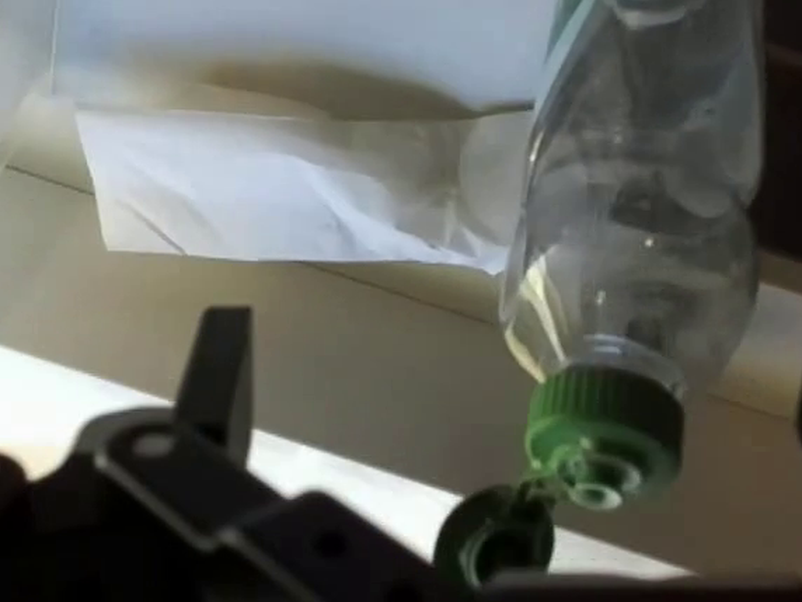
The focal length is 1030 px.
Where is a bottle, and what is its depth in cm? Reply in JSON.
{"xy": [627, 298], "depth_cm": 21.0}
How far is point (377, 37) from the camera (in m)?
0.422
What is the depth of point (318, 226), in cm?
46.4
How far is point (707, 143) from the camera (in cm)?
22.7
